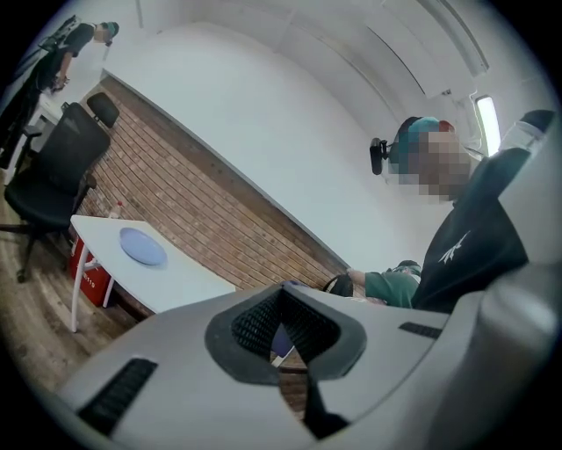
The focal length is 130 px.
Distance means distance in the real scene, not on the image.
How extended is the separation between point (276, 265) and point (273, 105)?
4.520 feet

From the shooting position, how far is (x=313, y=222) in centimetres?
105.0

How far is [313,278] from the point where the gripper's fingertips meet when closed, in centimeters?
123.0

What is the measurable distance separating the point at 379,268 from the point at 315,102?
7.097 feet

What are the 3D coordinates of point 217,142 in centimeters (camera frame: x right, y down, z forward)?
(-42.6, -53.4, 76.8)

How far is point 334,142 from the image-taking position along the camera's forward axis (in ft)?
3.89

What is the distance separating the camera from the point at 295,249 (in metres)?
1.14

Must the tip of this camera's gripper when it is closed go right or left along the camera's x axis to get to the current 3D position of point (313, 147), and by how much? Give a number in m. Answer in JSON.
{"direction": "right", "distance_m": 0.281}

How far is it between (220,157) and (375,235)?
1.77 metres

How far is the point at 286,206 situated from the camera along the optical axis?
0.96 meters

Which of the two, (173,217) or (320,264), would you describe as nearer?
(173,217)

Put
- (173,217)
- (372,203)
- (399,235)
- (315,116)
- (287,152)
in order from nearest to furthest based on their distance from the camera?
(173,217)
(287,152)
(315,116)
(372,203)
(399,235)

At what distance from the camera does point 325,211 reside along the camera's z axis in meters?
1.10

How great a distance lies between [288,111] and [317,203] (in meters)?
0.88

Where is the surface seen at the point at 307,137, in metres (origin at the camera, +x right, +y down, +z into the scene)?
(0.242, -0.754, 1.056)

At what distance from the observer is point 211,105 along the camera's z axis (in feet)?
2.43

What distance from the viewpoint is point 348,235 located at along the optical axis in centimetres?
120.9

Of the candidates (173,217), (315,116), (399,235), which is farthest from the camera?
(399,235)

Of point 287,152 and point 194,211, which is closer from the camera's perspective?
point 194,211

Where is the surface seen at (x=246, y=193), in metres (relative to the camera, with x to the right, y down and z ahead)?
(-0.263, -0.216, 0.987)

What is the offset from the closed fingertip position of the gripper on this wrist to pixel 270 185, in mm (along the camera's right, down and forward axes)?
(-76, -307, 803)

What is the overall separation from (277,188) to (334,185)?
57.2 centimetres

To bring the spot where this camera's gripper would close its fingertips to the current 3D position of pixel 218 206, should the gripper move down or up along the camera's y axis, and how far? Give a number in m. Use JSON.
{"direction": "up", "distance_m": 0.168}

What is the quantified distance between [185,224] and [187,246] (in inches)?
6.04

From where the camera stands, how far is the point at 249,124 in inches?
33.74

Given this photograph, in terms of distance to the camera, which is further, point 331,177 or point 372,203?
point 372,203

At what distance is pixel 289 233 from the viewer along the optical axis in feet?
3.67
